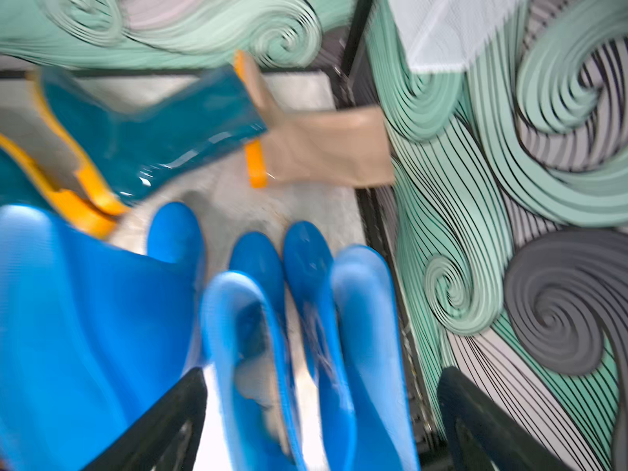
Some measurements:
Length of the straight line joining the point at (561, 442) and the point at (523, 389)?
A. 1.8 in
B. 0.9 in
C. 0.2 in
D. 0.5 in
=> A.
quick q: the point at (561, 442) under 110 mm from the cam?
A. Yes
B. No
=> B.
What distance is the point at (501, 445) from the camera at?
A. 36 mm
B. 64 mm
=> B.
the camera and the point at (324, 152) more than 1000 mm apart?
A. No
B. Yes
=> A.
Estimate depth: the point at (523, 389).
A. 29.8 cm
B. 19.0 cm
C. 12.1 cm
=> A.
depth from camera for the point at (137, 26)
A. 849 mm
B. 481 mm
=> B.
